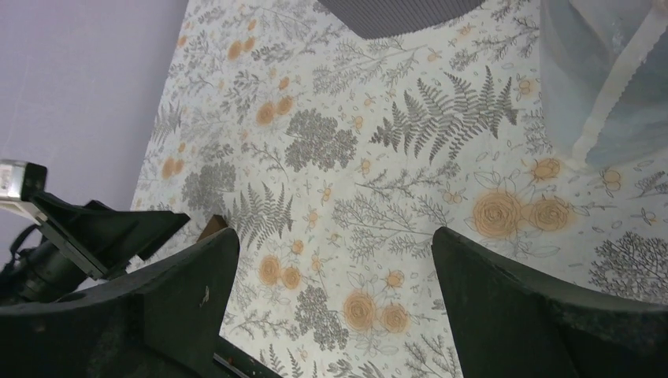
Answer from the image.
How far ahead of the fingertips, along the gripper's axis, is the floral cloth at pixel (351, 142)?
23.6 cm
right of the claw: the floral cloth? Return a boolean.
True
